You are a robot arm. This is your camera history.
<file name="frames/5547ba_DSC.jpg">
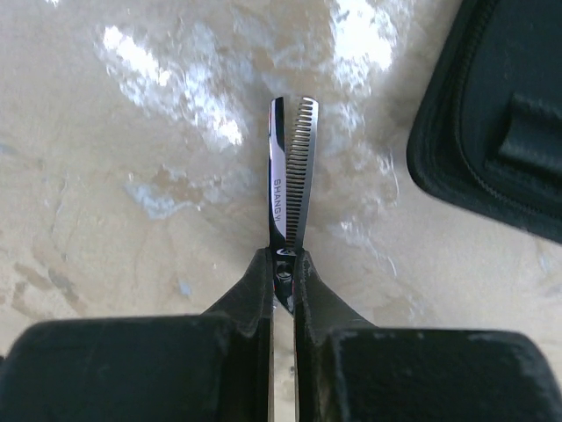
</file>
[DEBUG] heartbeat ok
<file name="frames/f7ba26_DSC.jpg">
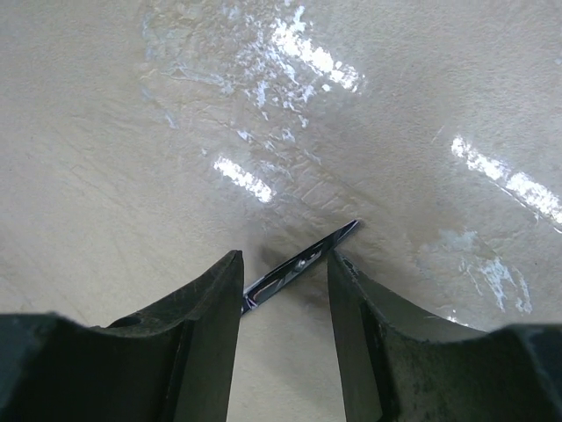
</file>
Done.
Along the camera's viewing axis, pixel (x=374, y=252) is 146 mm out.
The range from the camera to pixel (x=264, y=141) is 150 mm.
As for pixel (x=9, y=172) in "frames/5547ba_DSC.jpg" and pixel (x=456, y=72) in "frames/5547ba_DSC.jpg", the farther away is pixel (x=9, y=172) in "frames/5547ba_DSC.jpg".
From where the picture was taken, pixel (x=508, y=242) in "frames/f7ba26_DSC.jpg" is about 129 mm away.
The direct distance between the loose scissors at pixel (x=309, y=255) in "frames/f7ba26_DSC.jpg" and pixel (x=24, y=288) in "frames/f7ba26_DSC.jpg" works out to 195 mm.
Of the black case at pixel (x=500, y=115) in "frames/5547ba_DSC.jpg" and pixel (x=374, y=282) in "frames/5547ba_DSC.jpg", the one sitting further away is pixel (x=374, y=282) in "frames/5547ba_DSC.jpg".
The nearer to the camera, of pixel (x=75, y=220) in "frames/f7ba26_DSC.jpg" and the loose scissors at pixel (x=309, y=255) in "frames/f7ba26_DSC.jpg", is the loose scissors at pixel (x=309, y=255) in "frames/f7ba26_DSC.jpg".
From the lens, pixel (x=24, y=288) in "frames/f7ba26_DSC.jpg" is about 222 mm away.
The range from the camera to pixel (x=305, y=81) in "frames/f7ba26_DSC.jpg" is 139 mm.
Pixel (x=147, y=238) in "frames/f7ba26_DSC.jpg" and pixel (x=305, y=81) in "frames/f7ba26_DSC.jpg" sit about 114 mm from each other.
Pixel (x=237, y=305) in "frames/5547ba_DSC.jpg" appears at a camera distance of 86 mm.
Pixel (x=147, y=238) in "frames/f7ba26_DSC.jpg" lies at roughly 182 mm from the camera.
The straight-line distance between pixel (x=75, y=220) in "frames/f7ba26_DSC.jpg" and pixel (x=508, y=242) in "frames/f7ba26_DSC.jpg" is 215 mm.
